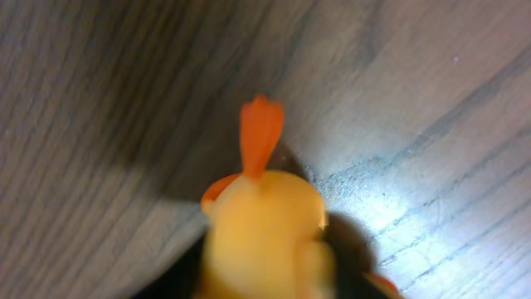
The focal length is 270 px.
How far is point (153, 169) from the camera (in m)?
0.108
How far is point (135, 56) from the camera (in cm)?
9.6
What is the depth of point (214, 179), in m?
0.108
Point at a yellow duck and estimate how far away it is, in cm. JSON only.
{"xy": [268, 258], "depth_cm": 7.7}
